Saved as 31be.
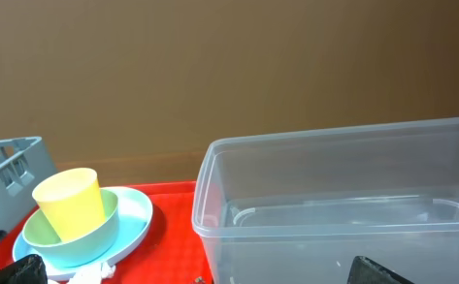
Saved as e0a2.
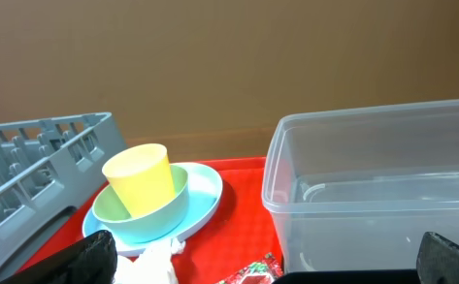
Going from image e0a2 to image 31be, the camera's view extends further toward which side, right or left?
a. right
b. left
a.
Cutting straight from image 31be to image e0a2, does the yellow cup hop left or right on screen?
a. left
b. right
b.
